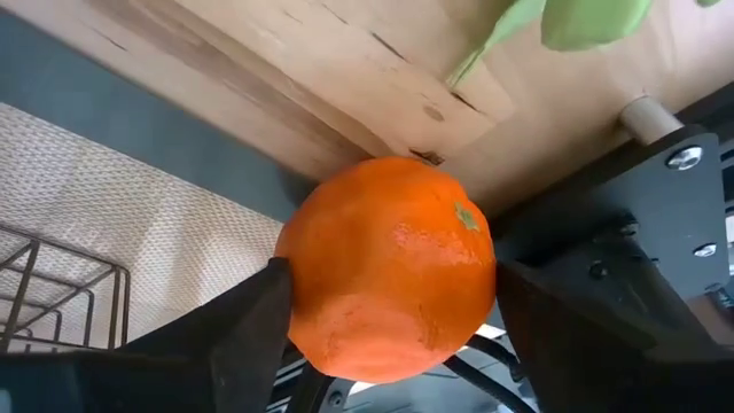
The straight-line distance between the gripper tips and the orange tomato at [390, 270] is 1.8 centimetres.
